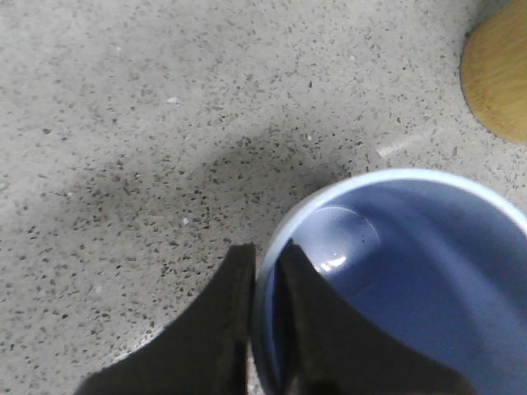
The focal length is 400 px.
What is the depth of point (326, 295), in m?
0.09
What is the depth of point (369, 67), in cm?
22.3
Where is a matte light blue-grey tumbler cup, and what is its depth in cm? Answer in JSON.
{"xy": [422, 248], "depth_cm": 16.1}
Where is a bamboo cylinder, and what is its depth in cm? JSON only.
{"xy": [495, 53], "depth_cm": 20.7}
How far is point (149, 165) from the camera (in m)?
0.20
